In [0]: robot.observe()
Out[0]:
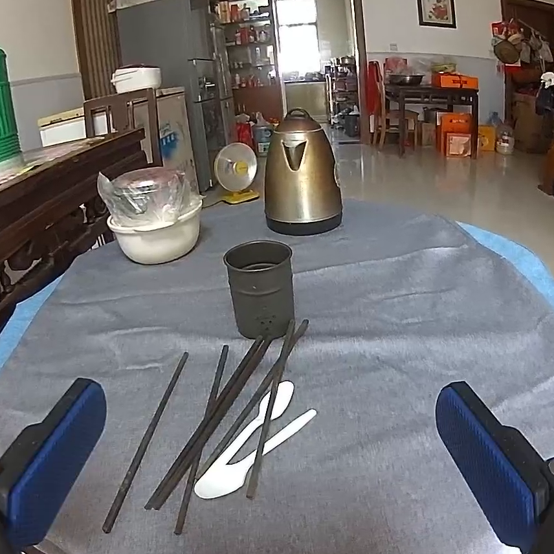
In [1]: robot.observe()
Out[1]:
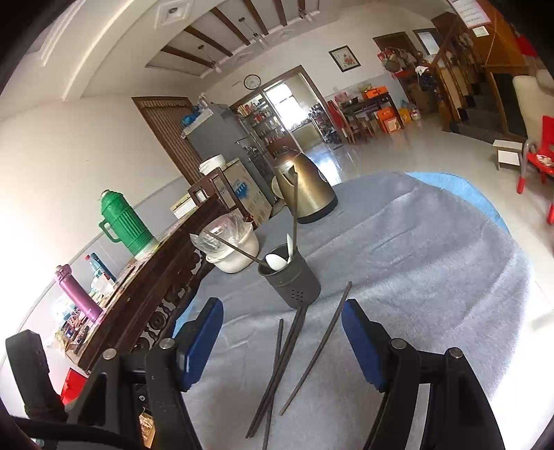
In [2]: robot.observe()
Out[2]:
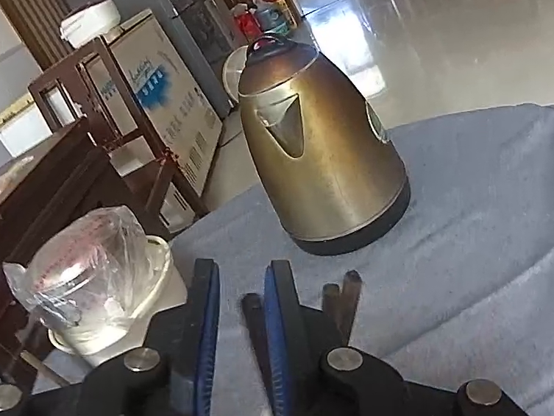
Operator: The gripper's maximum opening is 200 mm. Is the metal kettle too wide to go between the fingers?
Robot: no
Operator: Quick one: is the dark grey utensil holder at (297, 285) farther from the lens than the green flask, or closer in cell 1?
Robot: closer
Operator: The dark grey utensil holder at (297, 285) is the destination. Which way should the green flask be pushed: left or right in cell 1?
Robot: right
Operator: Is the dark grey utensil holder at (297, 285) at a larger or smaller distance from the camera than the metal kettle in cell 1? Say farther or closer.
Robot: closer
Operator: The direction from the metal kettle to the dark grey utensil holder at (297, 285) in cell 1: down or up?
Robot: down
